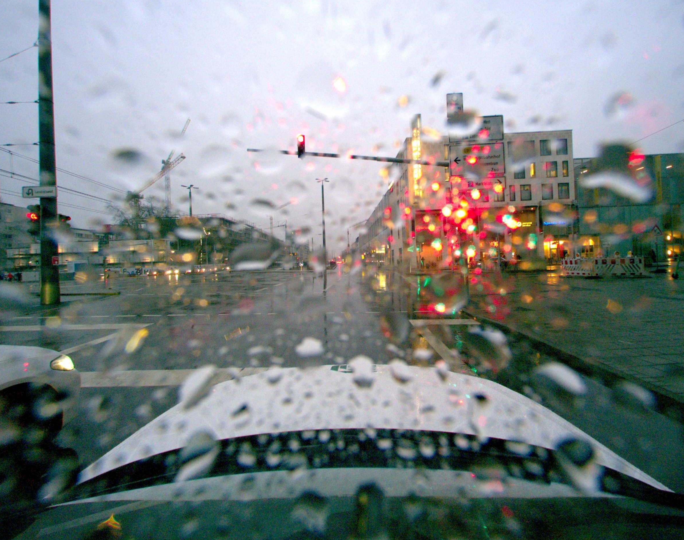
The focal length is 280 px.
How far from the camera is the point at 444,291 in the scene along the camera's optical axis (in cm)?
1223

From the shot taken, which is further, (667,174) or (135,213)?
(135,213)

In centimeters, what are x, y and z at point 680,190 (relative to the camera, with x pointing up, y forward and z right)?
(1320, 4469, 5691)

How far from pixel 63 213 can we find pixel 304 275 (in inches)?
1180

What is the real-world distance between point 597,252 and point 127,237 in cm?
10012

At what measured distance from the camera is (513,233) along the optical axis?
4351 cm

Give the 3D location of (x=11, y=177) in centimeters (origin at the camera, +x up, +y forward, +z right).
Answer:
(313, 973, -1120)

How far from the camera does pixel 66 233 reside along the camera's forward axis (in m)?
10.6

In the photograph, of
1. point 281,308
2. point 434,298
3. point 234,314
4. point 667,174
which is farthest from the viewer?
point 667,174

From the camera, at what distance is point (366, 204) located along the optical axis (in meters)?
55.6

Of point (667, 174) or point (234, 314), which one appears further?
point (667, 174)

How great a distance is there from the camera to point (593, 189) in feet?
150

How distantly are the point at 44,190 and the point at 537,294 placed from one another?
18.0 meters

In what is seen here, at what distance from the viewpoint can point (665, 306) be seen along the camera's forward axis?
6716 mm

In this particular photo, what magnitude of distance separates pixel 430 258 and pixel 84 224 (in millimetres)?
47395

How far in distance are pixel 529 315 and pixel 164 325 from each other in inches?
342

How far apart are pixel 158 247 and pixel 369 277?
52597mm

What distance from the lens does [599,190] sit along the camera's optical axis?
45.0 metres

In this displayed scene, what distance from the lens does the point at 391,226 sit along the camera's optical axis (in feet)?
201

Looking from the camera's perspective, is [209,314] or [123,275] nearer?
[209,314]

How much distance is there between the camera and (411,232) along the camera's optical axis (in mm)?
44492

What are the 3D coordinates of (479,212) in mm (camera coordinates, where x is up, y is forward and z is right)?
(9077, 43769, 22131)

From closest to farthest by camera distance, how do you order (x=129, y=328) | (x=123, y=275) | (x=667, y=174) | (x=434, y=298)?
(x=129, y=328) → (x=434, y=298) → (x=667, y=174) → (x=123, y=275)
